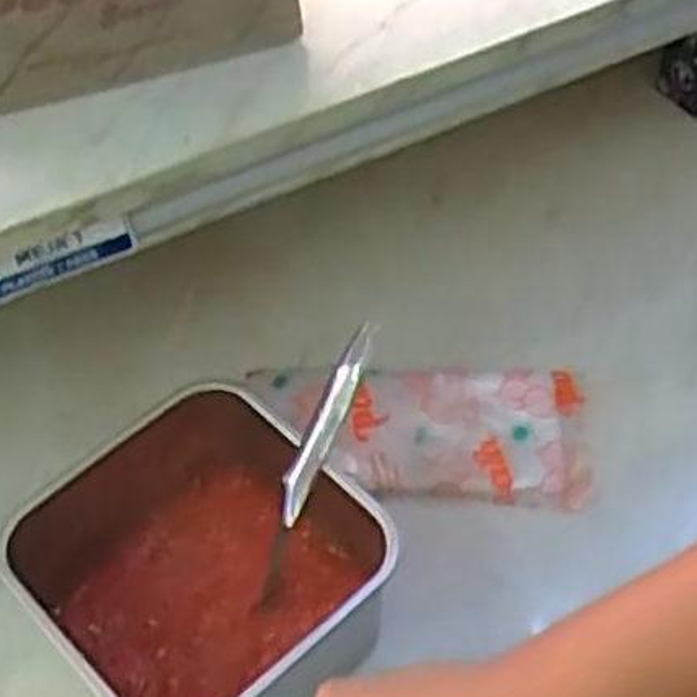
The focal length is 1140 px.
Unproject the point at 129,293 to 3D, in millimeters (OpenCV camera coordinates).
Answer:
(-150, -38, 783)

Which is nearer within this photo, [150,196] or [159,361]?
[150,196]

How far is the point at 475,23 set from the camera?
0.608 m

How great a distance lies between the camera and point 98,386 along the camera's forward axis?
0.781 meters

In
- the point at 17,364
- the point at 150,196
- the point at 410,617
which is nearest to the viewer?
the point at 150,196

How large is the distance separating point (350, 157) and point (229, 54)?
0.089 meters

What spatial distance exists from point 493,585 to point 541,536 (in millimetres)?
42

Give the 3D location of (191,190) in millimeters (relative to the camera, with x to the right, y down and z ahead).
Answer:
(-82, -83, 595)

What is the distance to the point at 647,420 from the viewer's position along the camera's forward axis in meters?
0.722

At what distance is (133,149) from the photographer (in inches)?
22.91

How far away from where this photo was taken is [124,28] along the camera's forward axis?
58.1 centimetres

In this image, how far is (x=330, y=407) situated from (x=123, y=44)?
21.6 centimetres

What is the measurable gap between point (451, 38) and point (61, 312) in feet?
1.109

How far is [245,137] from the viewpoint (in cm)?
57.7

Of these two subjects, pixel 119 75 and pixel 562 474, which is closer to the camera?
pixel 119 75

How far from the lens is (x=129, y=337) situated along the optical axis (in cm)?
78.2

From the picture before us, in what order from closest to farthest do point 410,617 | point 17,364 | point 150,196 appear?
point 150,196 < point 410,617 < point 17,364

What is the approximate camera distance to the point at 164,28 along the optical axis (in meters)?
0.600

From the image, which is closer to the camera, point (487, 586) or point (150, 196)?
point (150, 196)

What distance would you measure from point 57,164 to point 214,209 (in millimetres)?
88

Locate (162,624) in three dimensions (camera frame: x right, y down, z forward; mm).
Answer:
(-99, 146, 606)

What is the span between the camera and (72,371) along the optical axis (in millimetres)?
779

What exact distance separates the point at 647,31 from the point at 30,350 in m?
0.453
